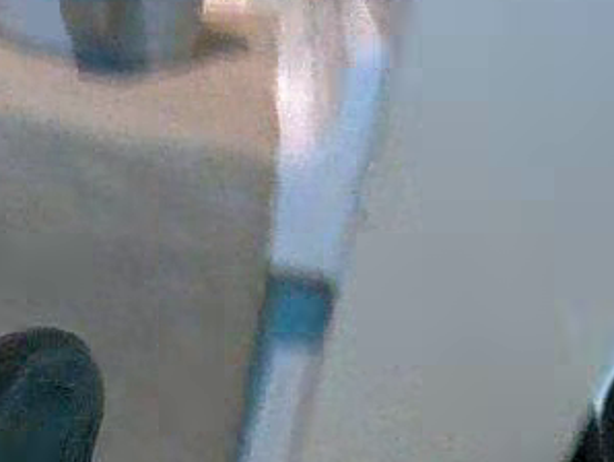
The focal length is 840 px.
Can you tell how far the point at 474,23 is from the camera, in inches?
8.8 inches.

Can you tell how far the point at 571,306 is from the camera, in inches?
10.1 inches.

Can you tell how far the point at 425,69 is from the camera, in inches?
9.0 inches.

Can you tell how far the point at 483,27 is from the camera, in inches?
8.8 inches.

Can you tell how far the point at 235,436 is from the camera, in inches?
11.0 inches.

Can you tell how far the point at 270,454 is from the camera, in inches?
11.3 inches.

